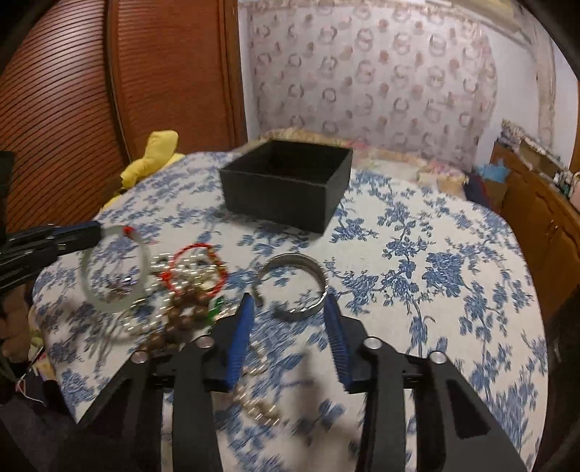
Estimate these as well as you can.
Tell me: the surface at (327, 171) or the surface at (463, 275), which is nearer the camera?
surface at (463, 275)
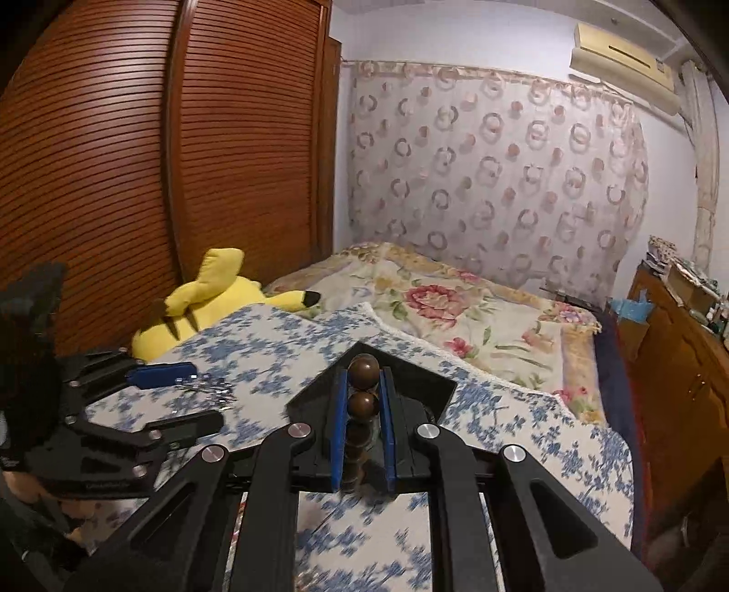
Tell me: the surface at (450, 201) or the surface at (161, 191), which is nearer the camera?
surface at (161, 191)
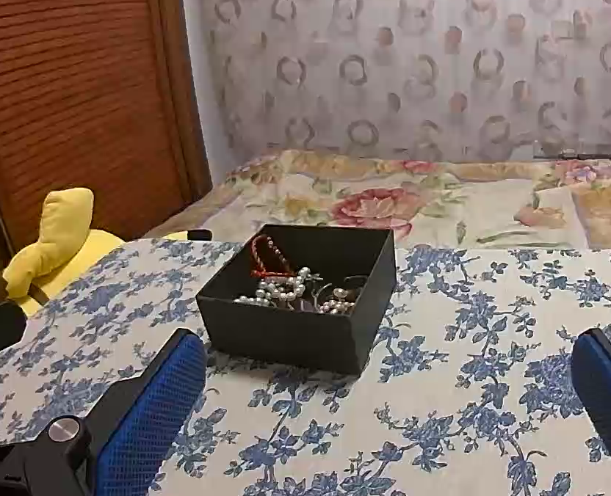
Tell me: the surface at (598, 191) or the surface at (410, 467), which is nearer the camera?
surface at (410, 467)
